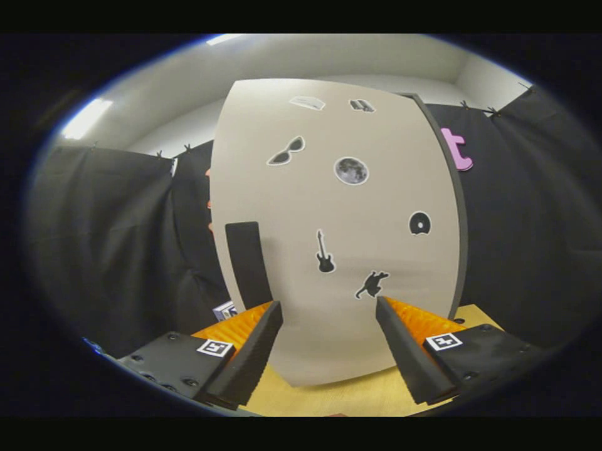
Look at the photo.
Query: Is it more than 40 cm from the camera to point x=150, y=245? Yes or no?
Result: yes
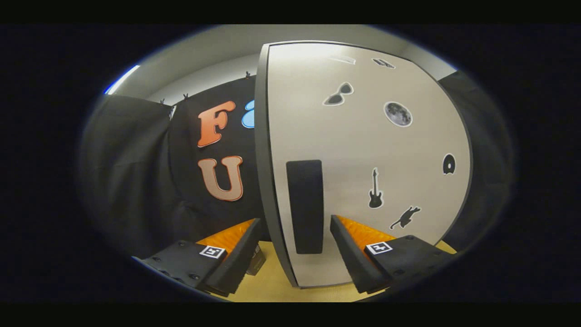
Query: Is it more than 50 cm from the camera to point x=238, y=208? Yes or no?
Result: yes
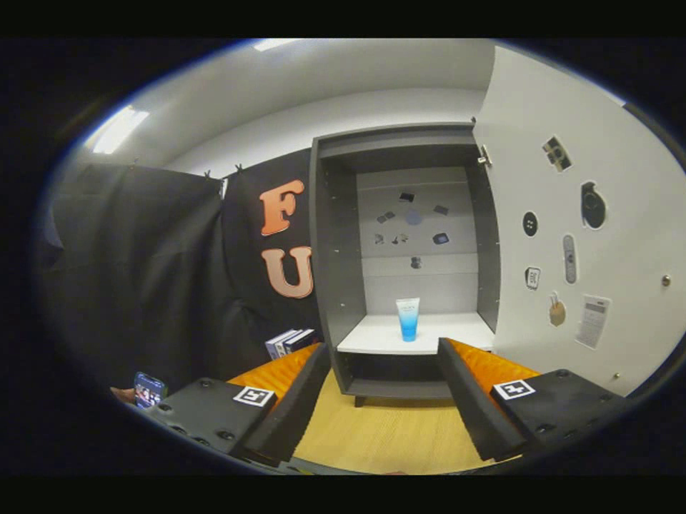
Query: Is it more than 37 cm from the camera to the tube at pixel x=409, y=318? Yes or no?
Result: yes
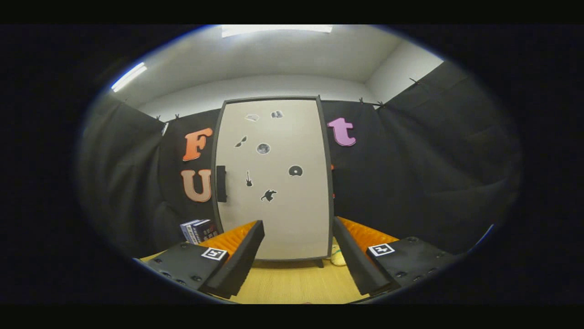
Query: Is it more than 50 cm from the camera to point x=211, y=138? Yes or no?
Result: yes
